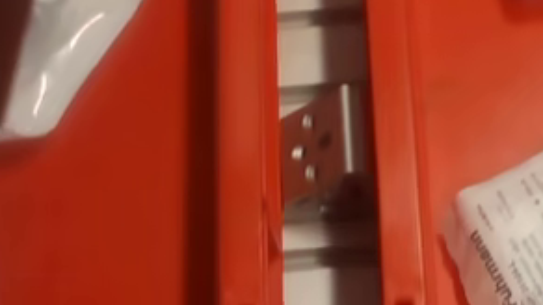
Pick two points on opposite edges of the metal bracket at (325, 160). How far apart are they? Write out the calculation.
Physical size ≈ 5.5 cm
Opposite edges: (325, 93), (325, 216)
Size in pixels = 216 - 93 = 123 px
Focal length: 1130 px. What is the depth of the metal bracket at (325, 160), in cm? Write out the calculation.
Distance = focal length * physical size / size in pixels = 1130 * 5.5 / 123 = 50.5 cm
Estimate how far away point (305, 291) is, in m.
0.482
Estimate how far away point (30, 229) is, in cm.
48.6
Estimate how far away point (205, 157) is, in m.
0.502
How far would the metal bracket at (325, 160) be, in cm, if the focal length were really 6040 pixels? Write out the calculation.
Distance = focal length * physical size / size in pixels = 6040 * 5.5 / 123 = 270.1 cm
